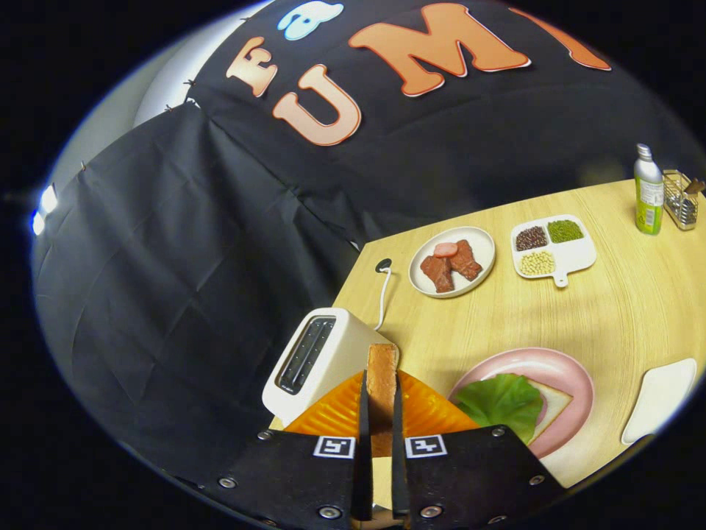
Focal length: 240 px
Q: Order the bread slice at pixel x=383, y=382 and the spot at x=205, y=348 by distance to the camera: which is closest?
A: the bread slice at pixel x=383, y=382
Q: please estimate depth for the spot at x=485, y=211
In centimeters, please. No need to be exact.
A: 58cm
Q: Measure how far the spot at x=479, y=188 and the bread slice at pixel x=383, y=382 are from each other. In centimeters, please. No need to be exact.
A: 72cm
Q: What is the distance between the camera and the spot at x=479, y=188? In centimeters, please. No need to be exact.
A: 63cm
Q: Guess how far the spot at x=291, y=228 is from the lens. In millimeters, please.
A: 1044mm
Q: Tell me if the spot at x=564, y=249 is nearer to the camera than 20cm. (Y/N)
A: N
